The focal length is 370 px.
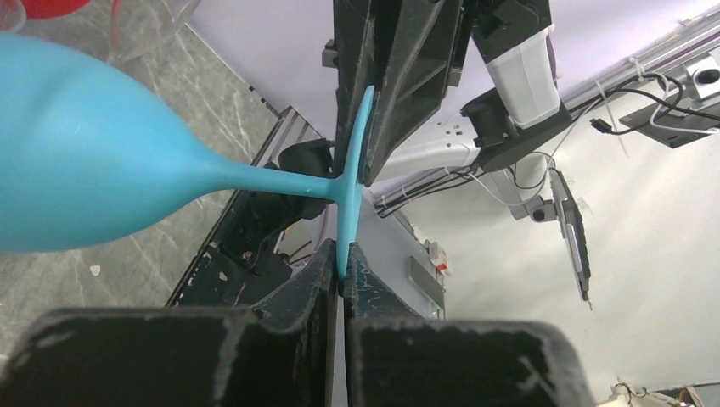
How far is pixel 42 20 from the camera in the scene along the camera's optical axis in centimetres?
40.6

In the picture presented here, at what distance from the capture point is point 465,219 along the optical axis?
3.556 ft

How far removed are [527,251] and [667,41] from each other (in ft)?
2.390

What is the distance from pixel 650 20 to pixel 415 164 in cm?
45.2

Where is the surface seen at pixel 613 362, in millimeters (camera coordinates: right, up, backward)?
(1196, -737, -1704)

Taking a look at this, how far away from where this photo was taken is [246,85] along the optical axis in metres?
0.687

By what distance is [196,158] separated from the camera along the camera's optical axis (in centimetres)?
12.6

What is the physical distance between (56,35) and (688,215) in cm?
142.5

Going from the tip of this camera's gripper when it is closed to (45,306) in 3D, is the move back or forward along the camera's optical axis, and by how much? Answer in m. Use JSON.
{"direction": "forward", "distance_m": 0.148}

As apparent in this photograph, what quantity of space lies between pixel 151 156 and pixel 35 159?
2.8 centimetres

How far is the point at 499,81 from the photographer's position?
0.361 meters

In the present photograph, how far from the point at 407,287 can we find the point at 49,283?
616mm

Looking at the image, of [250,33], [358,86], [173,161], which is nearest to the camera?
[173,161]

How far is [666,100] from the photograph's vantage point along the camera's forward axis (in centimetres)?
57.5

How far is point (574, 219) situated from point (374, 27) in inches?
21.78

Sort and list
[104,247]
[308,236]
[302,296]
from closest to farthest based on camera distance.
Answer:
[302,296] < [104,247] < [308,236]

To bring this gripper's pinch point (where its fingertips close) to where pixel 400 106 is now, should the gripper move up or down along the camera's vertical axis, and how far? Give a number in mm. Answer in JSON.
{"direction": "up", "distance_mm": 62}

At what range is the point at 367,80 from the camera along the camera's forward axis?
0.490ft

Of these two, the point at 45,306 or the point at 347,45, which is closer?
the point at 347,45

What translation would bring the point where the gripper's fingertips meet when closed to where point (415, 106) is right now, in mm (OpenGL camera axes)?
(35, 68, -37)

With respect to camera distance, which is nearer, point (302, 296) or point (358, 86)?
point (302, 296)

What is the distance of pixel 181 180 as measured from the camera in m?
0.122

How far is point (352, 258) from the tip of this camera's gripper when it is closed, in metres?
0.030

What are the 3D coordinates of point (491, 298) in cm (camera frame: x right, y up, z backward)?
(49.9, -34.8, -137.9)

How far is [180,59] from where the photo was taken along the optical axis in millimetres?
551

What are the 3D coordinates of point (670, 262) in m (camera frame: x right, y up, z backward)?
(0.998, -0.181, -1.161)

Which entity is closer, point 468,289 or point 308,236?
point 308,236
